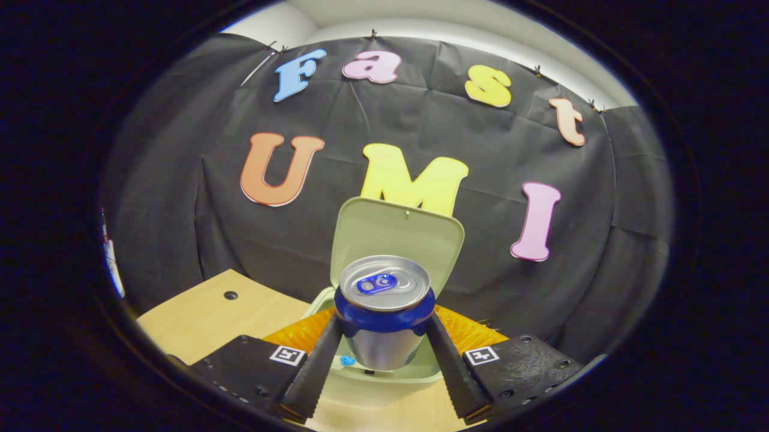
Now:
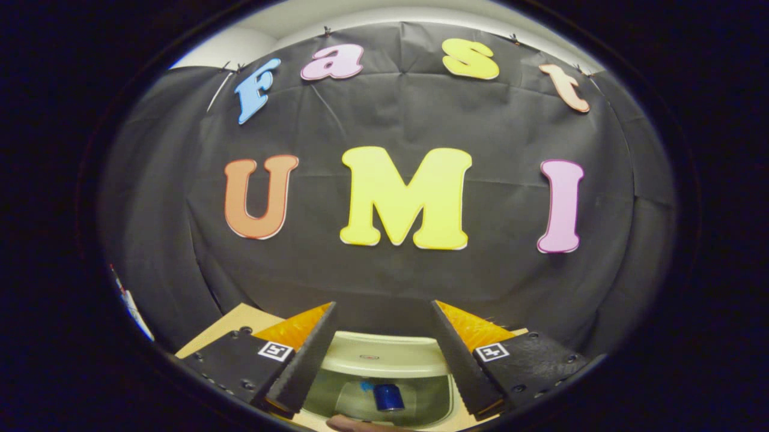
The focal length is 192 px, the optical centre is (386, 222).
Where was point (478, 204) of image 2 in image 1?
[466, 207]
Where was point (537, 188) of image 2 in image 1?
[517, 202]
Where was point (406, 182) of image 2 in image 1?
[412, 179]
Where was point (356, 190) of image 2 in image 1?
[370, 178]
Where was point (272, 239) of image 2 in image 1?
[282, 208]
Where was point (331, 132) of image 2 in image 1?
[358, 126]
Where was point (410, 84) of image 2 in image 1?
[433, 100]
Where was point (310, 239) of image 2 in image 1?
[318, 213]
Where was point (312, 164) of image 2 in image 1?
[336, 149]
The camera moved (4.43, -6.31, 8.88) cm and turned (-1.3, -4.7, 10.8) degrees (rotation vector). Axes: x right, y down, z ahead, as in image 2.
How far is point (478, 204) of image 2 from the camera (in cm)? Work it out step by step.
Match in image 1: (466, 207)
Lens distortion: too large to triangulate
Depth by eye ~ 44.6 cm
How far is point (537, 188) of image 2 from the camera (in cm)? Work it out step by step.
Match in image 1: (517, 202)
Lens distortion: too large to triangulate
Depth by eye ~ 38.3 cm
